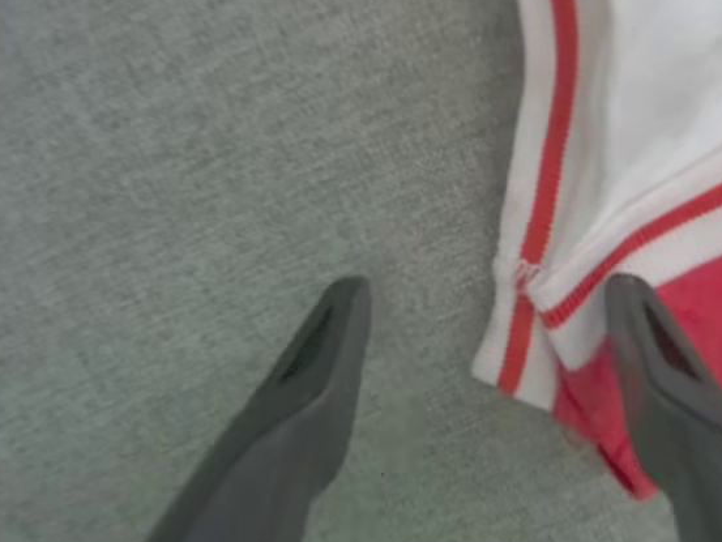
Along the camera's viewing axis, the spot at pixel (319, 404) is 8.2 cm out.
The distance of the spot at pixel (319, 404) from the spot at pixel (149, 75) is about 6.3 cm.
Measured in 3D, the distance from the spot at pixel (594, 361) to the spot at pixel (290, 13) is 7.9 cm.
The spot at pixel (141, 207) lies at a distance from the spot at pixel (695, 126) of about 9.5 cm.
The distance between the camera and the spot at pixel (431, 316) comes out to 11.6 cm.
The spot at pixel (149, 75) sits 11.0 cm from the camera.
The depth of the spot at pixel (290, 13) is 10.6 cm.
